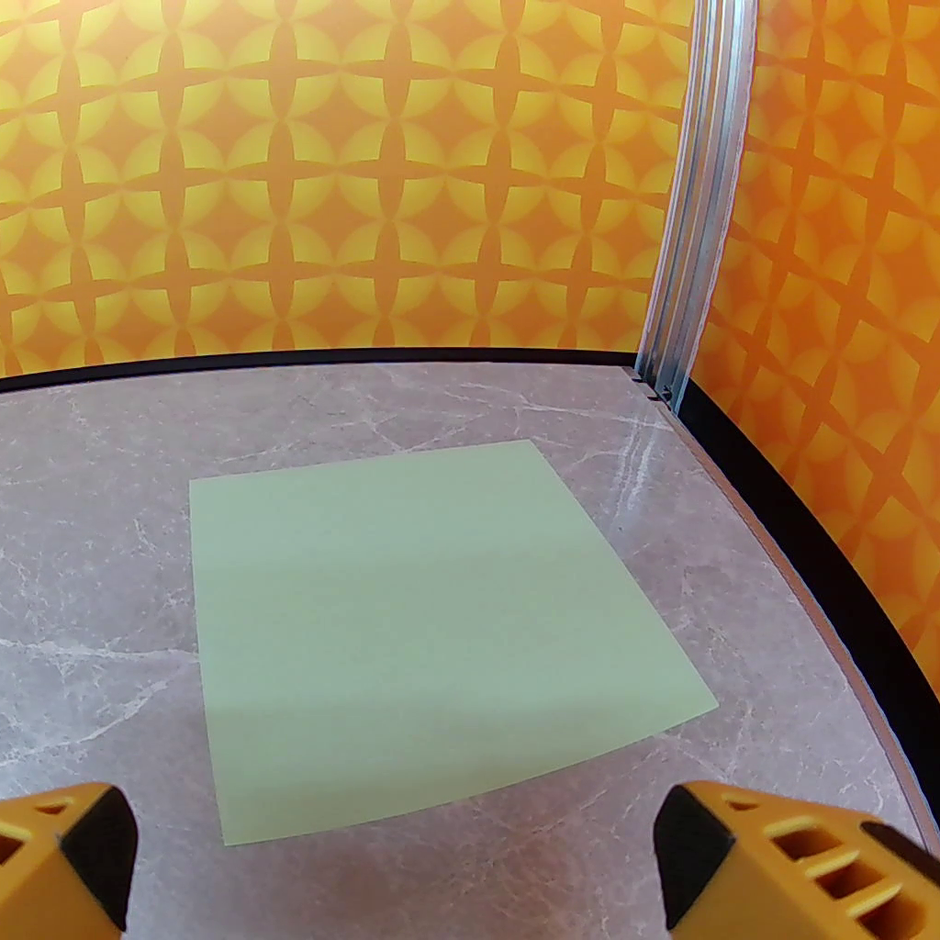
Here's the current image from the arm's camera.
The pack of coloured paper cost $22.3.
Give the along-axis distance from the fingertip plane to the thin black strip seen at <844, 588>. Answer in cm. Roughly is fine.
Around 16 cm

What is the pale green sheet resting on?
A grey marble-patterned surface

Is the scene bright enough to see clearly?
Yes, it is brightly lit and easy to make out.

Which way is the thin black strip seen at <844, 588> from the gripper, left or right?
Right

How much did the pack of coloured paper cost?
$22.3

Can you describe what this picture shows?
A pale green square sheet lies on a grey marbled surface between two yellow-and-orange gripper fingers, with orange and yellow patterned walls and a metal corner post behind it.

